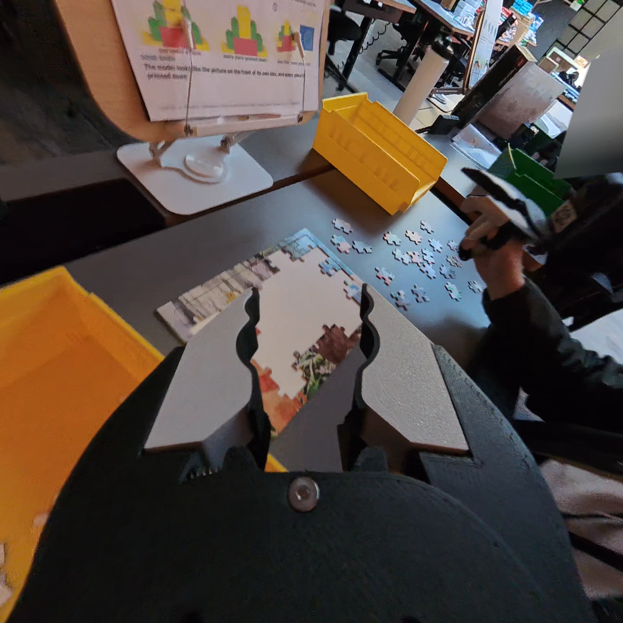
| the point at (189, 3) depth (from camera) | 256 millimeters. |
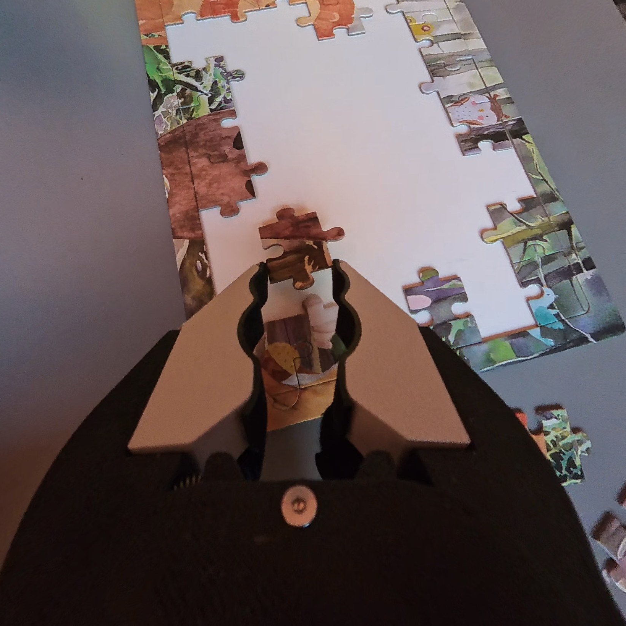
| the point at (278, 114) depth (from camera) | 175 millimeters. |
